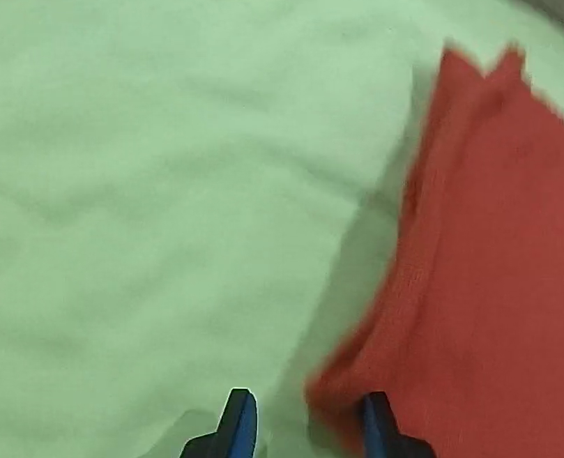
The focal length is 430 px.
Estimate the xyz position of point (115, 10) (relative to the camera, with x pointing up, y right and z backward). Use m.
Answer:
(0.133, -0.100, -0.218)

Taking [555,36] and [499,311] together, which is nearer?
[499,311]

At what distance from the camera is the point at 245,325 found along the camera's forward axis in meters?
0.157

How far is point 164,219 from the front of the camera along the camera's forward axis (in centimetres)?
17.0

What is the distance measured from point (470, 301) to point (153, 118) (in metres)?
0.161

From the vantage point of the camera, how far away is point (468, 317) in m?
0.152

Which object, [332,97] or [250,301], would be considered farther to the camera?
[332,97]

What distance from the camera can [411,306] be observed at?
135 mm

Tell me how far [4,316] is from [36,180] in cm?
6.0

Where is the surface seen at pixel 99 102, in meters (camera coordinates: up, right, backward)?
(0.063, -0.088, -0.188)

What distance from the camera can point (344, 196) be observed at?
0.658ft

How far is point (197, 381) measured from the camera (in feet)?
0.465

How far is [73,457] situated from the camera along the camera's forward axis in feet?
0.380

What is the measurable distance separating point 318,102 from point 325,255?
9.0cm

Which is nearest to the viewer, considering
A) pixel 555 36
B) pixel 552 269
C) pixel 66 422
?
pixel 66 422

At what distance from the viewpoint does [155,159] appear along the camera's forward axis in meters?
0.182

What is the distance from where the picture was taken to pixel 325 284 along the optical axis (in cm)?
17.6

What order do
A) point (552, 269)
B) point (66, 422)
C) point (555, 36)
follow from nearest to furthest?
point (66, 422), point (552, 269), point (555, 36)

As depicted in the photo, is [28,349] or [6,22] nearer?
[28,349]

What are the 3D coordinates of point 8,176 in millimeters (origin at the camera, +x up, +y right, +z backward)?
(27, -119, -158)

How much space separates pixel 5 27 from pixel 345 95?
0.684ft

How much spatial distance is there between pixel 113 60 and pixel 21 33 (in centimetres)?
6.8

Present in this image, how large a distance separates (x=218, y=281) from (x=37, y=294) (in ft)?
0.233
